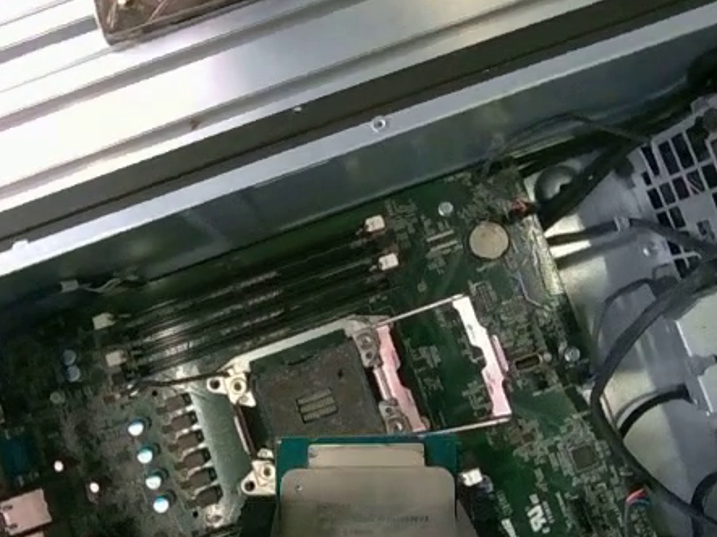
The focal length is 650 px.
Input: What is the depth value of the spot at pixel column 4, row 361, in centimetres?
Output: 33.2 centimetres
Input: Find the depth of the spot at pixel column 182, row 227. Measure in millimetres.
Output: 263 millimetres
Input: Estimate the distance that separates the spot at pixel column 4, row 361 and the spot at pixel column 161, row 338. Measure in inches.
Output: 3.4 inches
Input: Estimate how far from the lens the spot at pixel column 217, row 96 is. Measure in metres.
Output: 0.368 metres
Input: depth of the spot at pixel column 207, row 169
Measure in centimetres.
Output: 19.4 centimetres
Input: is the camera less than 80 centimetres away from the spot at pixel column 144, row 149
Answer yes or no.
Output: Yes
